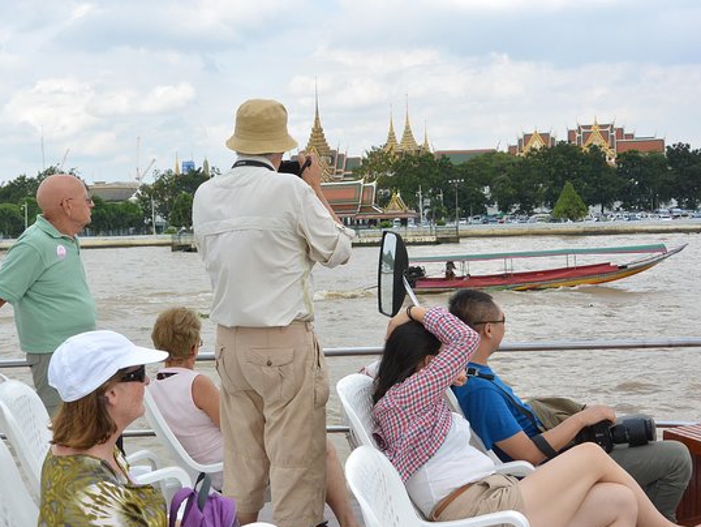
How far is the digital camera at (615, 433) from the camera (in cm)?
295.7
